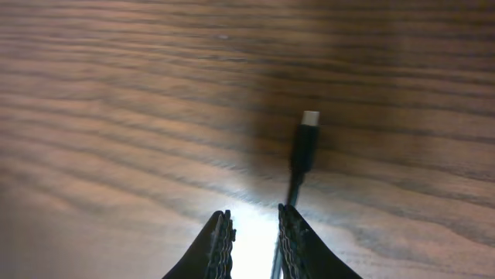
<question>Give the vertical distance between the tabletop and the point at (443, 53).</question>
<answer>Relative to the tabletop, the height of the point at (443, 53) is 0.0 cm.</answer>
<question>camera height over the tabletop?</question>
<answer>The camera is 13.2 cm above the tabletop.</answer>
